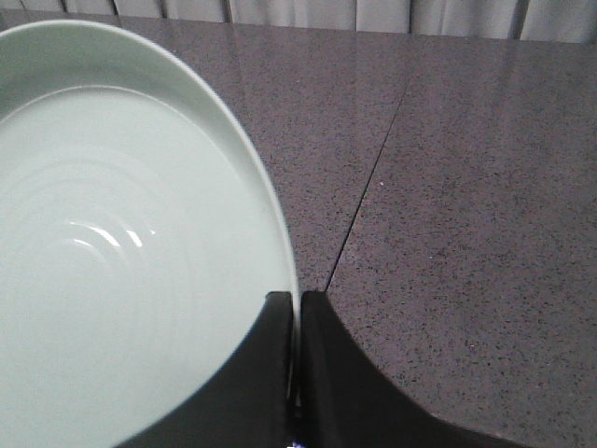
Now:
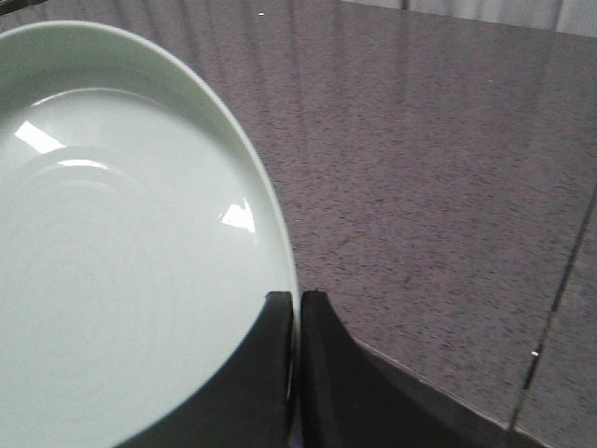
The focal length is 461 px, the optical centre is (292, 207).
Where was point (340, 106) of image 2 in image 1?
hidden
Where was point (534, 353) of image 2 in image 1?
hidden
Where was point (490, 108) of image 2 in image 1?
[296, 106]
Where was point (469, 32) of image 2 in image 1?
[282, 39]
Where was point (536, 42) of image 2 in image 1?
[338, 43]
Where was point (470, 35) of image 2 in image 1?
[283, 41]
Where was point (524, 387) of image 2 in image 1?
hidden
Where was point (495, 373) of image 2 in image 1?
hidden
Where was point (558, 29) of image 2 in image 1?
[356, 29]
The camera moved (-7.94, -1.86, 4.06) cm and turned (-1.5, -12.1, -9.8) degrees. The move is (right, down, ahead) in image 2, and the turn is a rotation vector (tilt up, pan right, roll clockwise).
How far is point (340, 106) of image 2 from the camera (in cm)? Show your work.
Match in image 1: hidden, so can't triangulate
Estimated depth ≈ 60.2 cm
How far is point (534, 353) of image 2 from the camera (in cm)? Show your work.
Match in image 1: hidden, so can't triangulate
Estimated depth ≈ 31.9 cm
